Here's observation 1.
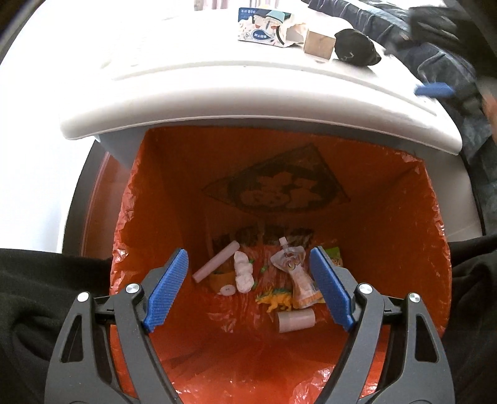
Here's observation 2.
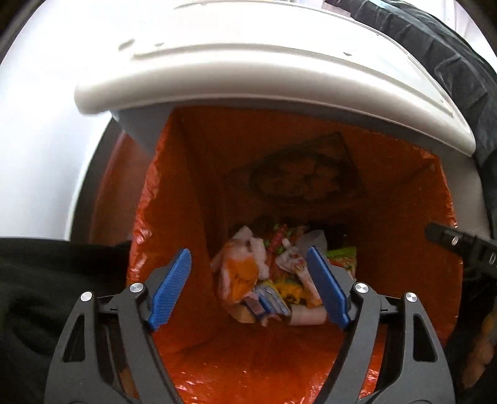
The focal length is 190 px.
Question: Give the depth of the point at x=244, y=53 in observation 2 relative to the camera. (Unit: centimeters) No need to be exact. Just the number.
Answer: 11

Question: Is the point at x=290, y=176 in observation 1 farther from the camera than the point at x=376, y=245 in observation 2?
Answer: No

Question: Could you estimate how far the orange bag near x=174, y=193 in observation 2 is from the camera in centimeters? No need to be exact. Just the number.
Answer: 16

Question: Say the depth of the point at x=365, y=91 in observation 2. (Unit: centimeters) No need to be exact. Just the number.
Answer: 11

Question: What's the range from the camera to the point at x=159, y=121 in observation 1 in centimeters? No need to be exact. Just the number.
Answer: 13

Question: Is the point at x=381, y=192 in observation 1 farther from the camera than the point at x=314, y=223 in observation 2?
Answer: No

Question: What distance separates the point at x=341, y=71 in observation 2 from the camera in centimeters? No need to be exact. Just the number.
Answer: 11

